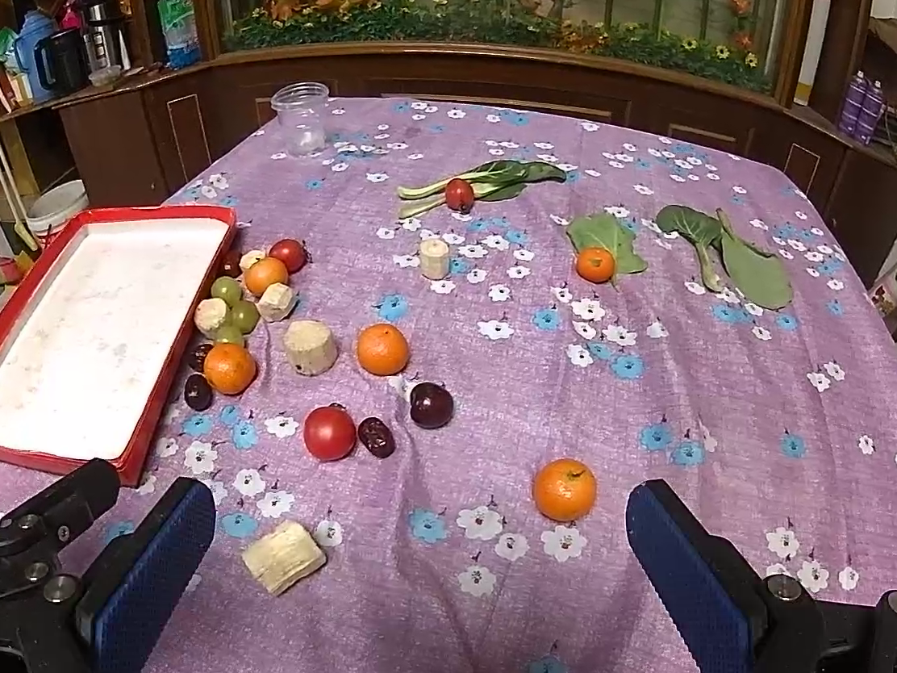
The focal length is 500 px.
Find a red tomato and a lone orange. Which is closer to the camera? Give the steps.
Red tomato: at (329, 434), depth ≈ 28.6 cm
Lone orange: at (565, 491), depth ≈ 25.3 cm
Compare the depths: 25.3 < 28.6
Closer: lone orange
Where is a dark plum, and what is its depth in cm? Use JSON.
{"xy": [431, 403], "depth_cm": 30.6}
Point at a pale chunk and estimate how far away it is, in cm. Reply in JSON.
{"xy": [282, 557], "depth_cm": 22.8}
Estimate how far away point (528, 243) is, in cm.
46.4
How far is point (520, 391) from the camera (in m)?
0.336
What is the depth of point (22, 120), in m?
1.433
